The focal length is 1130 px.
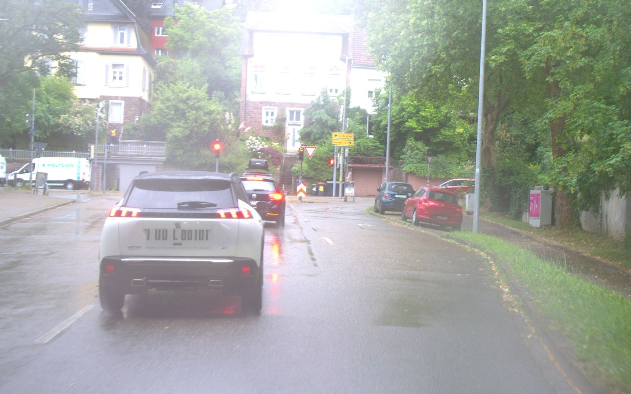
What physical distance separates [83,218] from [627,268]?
22.2 metres

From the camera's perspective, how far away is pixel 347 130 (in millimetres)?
73084

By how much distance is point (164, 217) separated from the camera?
11.4 metres

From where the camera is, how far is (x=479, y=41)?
38201 millimetres

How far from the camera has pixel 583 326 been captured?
1050cm

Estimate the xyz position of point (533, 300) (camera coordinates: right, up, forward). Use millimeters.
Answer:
(2669, -1297, 13633)

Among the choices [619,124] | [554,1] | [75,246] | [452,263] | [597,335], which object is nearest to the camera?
[597,335]

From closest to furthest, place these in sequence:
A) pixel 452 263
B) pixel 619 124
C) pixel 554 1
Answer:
pixel 452 263, pixel 619 124, pixel 554 1

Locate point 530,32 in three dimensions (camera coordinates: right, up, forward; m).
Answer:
(6.61, 4.87, 34.22)

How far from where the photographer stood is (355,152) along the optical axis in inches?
2882

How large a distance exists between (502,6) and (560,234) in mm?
9882

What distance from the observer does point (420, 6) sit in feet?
132

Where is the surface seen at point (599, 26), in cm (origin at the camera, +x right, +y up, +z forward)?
(879, 509, 3461)

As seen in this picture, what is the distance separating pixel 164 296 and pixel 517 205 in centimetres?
4645

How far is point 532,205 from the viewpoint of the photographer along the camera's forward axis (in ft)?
177

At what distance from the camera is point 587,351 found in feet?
30.4

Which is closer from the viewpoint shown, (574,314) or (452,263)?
(574,314)

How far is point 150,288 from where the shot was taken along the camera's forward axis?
1143 centimetres

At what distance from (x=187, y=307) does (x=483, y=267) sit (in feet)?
32.7

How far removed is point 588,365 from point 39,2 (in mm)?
56771

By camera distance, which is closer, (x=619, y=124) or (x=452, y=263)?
(x=452, y=263)

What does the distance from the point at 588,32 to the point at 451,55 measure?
5.72 metres

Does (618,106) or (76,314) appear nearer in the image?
(76,314)
